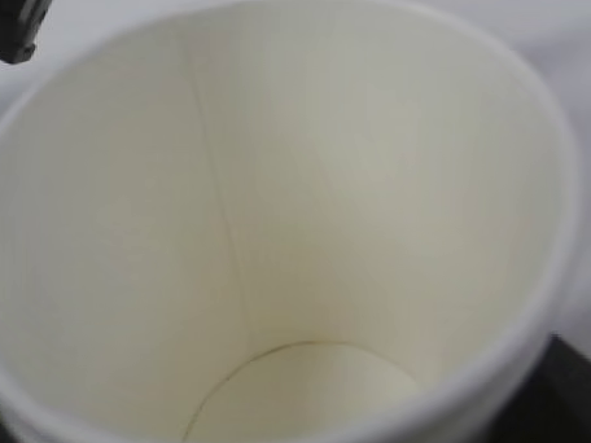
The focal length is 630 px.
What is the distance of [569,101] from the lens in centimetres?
28.6

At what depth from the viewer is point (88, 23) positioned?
474 millimetres

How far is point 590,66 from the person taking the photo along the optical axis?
0.995 feet

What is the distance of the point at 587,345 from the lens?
19.7 cm

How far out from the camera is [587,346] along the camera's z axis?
197 millimetres

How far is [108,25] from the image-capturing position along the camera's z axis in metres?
0.462

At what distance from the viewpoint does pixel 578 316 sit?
0.205 meters

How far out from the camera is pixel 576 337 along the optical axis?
0.658 feet
